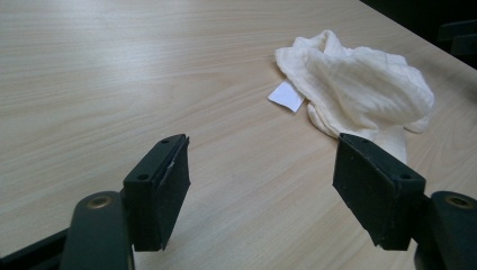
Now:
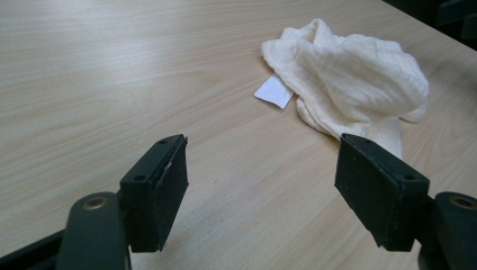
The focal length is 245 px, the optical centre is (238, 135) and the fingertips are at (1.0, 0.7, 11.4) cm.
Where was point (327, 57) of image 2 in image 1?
[339, 66]
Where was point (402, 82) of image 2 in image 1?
[409, 92]
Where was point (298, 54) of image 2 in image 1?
[310, 62]
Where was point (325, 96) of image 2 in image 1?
[335, 102]
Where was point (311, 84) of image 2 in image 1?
[321, 91]
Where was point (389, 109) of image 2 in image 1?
[396, 117]
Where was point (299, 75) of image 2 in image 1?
[310, 81]
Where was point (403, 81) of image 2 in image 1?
[411, 91]
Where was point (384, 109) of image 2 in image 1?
[391, 117]
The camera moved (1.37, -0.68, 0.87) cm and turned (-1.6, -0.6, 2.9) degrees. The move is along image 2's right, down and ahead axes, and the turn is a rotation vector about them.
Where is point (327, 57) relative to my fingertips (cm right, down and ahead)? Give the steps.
In image 1: (339, 66)
Lens distortion: small
With the camera's turn undone = (339, 66) rotated by (1.6, 0.6, -2.9) degrees = (339, 53)
Disparity in x = 339 - 327 = 12 px
Pixels from centre = 339 - 238 = 101 px
Depth = (focal length * move right - pixels from centre * move ahead) / disparity = (245 * 1.37 - 101 * 0.87) / 12 = (335.65 - 87.87) / 12 = 247.78 / 12 = 20.6 cm
Right of the camera = (x - centre x) * depth / focal length = (327 - 238) * 20.6 / 245 = 7.5 cm
Down from the camera = (y - centre y) * depth / focal length = (57 - 135) * 20.6 / 245 = -6.6 cm
Offset = (right, down, depth) - fingertips = (7.5, -6.6, 20.6) - (1.0, 0.7, 11.4) = (6.5, -7.3, 9.2) cm
Between the fingers? no
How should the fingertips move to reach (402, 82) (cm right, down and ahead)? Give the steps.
In image 1: (409, 92)
Lens distortion: small
With the camera's turn undone = (409, 92) rotated by (1.6, 0.6, -2.9) degrees = (411, 76)
Disparity in x = 411 - 402 = 9 px, too small to triangulate
Depth ≈ 18.8 cm
Right of the camera = (x - centre x) * depth / focal length = (402 - 238) * 18.8 / 245 = 12.6 cm
Down from the camera = (y - centre y) * depth / focal length = (82 - 135) * 18.8 / 245 = -4.1 cm
Offset = (right, down, depth) - fingertips = (12.6, -4.1, 18.8) - (1.0, 0.7, 11.4) = (11.6, -4.8, 7.4) cm
Between the fingers? no
